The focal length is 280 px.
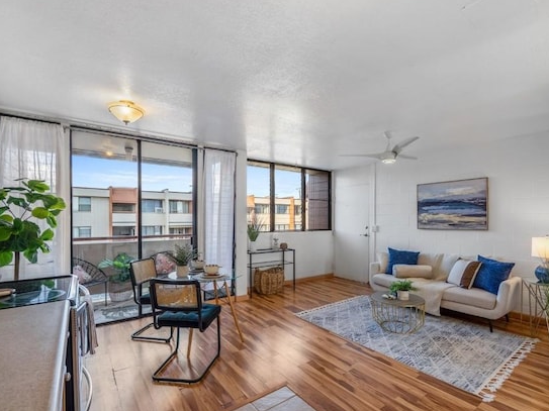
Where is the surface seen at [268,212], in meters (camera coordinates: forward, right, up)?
(5.68, -0.12, -0.15)

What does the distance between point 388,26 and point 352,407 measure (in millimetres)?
2563

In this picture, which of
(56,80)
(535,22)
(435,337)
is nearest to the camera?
(535,22)

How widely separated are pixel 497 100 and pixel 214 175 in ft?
11.9

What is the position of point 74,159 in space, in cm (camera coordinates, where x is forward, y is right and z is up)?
(349, -247, 57)

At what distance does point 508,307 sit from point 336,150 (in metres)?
3.11

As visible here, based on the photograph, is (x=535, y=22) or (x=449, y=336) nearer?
(x=535, y=22)

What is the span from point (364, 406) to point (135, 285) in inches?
102

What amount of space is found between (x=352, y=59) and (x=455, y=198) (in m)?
3.51

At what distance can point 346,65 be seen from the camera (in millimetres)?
2064

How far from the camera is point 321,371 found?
2.49 meters

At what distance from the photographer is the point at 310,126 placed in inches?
136

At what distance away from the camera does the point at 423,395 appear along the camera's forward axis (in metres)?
2.12

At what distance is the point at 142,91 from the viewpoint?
8.28ft

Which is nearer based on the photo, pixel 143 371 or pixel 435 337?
pixel 143 371

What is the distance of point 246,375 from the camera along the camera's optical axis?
2.44 metres

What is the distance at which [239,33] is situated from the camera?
68.0 inches

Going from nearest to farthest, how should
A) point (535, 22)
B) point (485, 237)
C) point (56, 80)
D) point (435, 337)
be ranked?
point (535, 22) < point (56, 80) < point (435, 337) < point (485, 237)

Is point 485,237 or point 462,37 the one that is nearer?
point 462,37

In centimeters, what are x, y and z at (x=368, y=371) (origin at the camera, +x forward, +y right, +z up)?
(247, 85, -150)

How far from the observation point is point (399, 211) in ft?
17.1

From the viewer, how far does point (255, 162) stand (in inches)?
218

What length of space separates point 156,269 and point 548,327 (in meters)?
4.71
